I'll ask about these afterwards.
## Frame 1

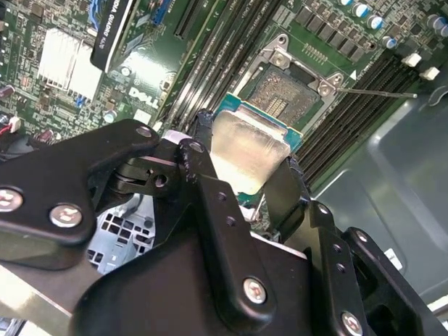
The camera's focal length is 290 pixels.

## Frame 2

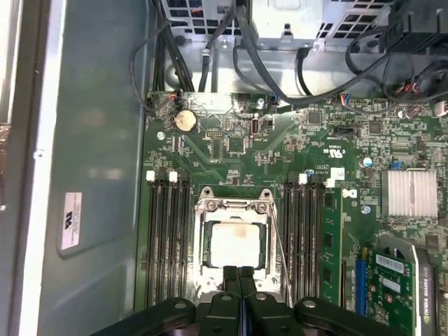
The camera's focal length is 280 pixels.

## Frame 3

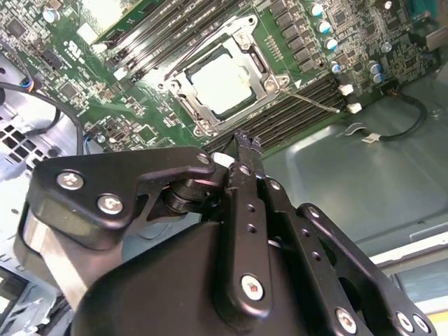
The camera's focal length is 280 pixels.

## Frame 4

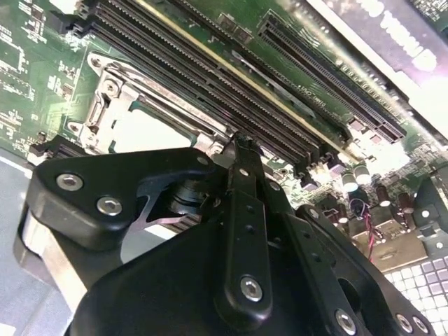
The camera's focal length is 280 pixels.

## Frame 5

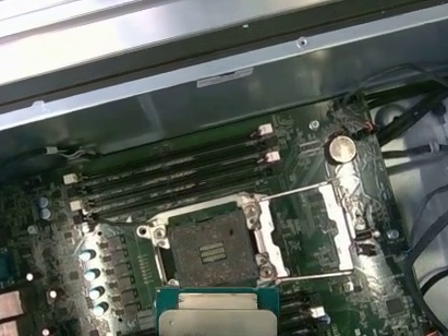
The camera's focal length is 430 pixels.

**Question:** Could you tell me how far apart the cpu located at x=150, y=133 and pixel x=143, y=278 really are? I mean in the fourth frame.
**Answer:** The distance is about 115 mm.

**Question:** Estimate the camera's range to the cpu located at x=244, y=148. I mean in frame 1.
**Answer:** I'd say 145 mm.

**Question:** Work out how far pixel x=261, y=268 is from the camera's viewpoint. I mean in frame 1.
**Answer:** Estimated at 68 mm.

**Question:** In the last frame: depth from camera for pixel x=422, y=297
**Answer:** It's roughly 320 mm from the lens.

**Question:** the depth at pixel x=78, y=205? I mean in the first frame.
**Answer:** It's about 64 mm away.

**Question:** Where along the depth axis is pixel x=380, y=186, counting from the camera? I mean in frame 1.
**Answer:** 229 mm or so.

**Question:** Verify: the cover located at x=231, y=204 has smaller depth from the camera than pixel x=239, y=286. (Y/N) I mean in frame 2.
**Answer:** N

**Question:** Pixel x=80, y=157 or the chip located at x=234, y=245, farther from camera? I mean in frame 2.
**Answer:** The chip located at x=234, y=245, by depth.

